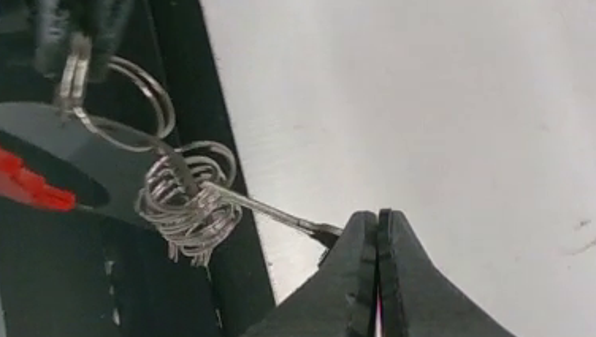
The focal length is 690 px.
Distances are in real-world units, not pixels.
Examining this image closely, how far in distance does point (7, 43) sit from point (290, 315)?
0.466 meters

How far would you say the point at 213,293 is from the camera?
471 millimetres

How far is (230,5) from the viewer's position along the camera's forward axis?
20.22 inches

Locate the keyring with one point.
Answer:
(191, 200)

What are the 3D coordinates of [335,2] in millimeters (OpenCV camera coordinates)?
(30, -127, 518)

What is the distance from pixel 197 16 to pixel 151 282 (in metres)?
0.193

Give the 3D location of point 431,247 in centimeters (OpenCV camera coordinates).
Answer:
(9.6, 5.6, 48.2)

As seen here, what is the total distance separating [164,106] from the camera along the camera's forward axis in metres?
0.496

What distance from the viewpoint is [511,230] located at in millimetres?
487

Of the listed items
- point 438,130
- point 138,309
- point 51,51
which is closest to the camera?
point 51,51

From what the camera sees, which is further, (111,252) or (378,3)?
(378,3)

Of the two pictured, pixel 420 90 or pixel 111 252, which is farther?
pixel 420 90

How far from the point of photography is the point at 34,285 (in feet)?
1.523

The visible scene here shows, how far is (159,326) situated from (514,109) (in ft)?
0.973

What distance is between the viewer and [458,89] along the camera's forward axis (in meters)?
0.508

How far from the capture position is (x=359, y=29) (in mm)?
514

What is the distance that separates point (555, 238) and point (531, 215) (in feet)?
0.078

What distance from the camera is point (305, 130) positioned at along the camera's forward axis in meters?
0.496
